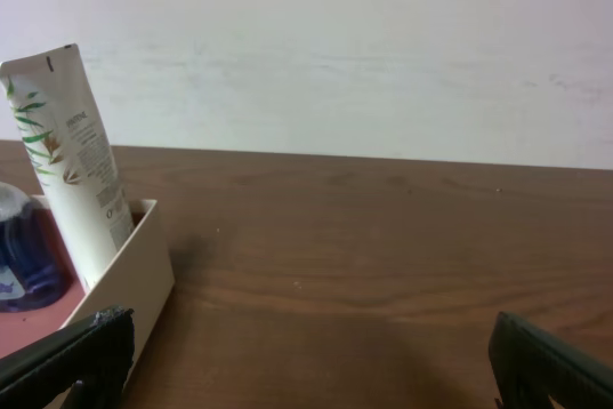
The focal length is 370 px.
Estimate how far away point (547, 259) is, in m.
0.39
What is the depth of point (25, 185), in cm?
51.0
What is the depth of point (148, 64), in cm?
56.4
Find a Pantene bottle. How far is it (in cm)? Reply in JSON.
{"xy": [57, 120], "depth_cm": 21.7}
